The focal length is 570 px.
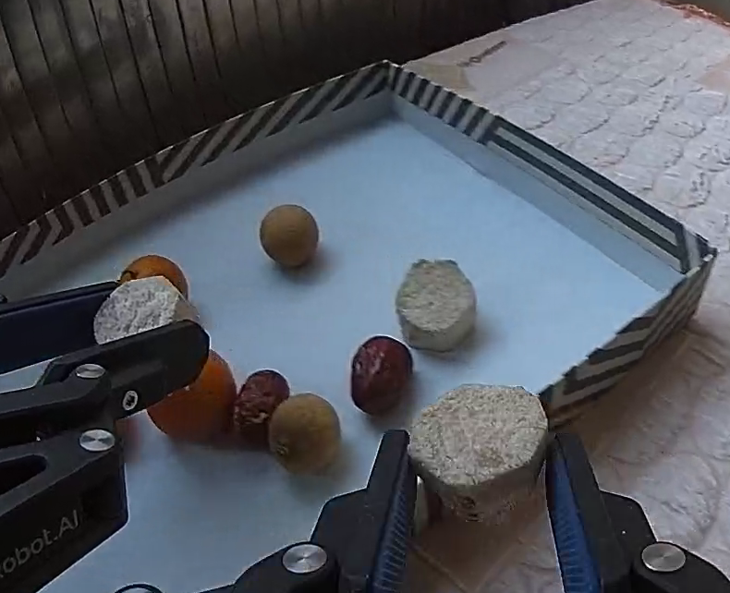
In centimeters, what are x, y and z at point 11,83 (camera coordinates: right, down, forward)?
(-25.5, -14.6, 32.4)

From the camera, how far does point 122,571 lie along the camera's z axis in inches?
6.53

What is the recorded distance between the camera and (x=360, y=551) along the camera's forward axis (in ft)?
0.267

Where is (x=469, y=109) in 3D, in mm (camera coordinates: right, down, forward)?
(50, -95, 273)

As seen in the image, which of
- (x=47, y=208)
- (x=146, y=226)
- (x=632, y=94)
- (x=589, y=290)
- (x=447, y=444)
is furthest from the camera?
(x=47, y=208)

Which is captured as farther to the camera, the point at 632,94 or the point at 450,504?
the point at 632,94

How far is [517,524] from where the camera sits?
0.528 feet

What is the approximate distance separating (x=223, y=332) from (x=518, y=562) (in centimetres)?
14.7

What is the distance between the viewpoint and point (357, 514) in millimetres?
92

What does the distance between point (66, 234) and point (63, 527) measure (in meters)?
0.229

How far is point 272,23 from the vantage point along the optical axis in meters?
0.446

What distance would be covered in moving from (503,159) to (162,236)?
17.9 cm

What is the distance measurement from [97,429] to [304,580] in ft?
0.183

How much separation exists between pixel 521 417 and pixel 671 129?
28.2cm

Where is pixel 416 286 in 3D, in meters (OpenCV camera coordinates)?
(0.019, -0.004, 0.210)

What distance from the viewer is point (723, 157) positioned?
280 mm

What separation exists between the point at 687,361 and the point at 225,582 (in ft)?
0.596

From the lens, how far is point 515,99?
1.138 feet

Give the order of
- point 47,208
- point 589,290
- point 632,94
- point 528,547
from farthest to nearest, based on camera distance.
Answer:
point 47,208
point 632,94
point 589,290
point 528,547

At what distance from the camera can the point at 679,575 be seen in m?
0.064

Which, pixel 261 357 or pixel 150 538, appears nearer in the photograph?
pixel 150 538

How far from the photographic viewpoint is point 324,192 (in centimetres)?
29.2

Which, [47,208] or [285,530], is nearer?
[285,530]
